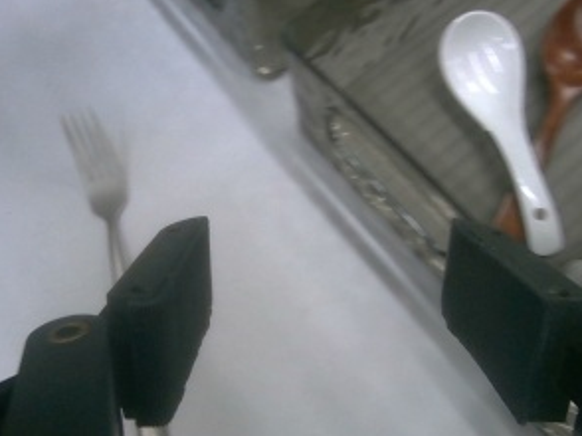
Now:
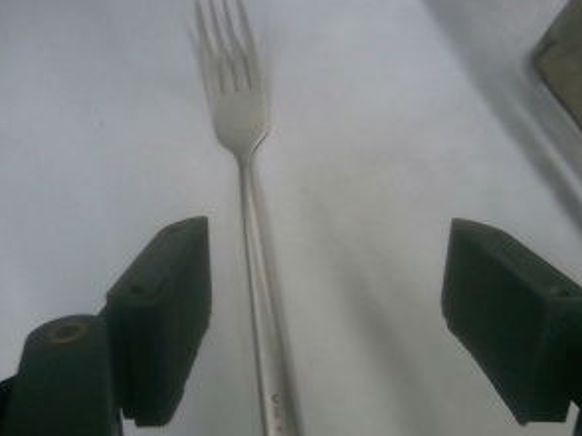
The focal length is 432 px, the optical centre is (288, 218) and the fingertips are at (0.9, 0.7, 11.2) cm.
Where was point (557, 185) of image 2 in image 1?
[325, 206]
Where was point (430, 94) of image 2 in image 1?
[236, 158]
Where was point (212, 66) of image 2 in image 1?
[82, 163]
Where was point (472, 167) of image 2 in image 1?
[267, 203]
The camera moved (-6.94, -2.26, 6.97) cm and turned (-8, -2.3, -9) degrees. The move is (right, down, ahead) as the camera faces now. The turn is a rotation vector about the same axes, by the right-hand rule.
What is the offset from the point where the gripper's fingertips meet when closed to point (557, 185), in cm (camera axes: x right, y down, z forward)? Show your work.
In image 1: (325, 206)
Lens distortion: small
Without the rotation = (325, 206) rotated by (8, 2.3, 9) degrees = (349, 153)
Parallax in x = 349 - 557 = -208 px
Pixels from centre = 349 - 288 = 61 px
Depth = (focal length * move right - pixels from centre * move ahead) / parallax = (432 * (-6.94) - 61 * 6.97) / (-208) = (-2998.08 - 425.17) / (-208) = -3423.25 / (-208) = 16.5 cm
Right of the camera = (x - centre x) * depth / focal length = (557 - 288) * 16.5 / 432 = 10.3 cm
Down from the camera = (y - centre y) * depth / focal length = (185 - 218) * 16.5 / 432 = -1.3 cm
Offset = (right, down, depth) - fingertips = (10.3, -1.3, 16.5) - (0.9, 0.7, 11.2) = (9.4, -2.0, 5.3) cm
Between the fingers? no
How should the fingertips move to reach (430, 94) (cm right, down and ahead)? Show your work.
In image 1: (236, 158)
Lens distortion: small
Without the rotation = (236, 158) rotated by (8, 2.3, 9) degrees = (267, 89)
Parallax in x = 267 - 430 = -163 px
Pixels from centre = 267 - 288 = -21 px
Depth = (focal length * move right - pixels from centre * move ahead) / parallax = (432 * (-6.94) - (-21) * 6.97) / (-163) = (-2998.08 - (-146.37)) / (-163) = -2851.71 / (-163) = 17.5 cm
Right of the camera = (x - centre x) * depth / focal length = (430 - 288) * 17.5 / 432 = 5.8 cm
Down from the camera = (y - centre y) * depth / focal length = (94 - 218) * 17.5 / 432 = -5.0 cm
Offset = (right, down, depth) - fingertips = (5.8, -5.0, 17.5) - (0.9, 0.7, 11.2) = (4.9, -5.7, 6.3) cm
Between the fingers? no
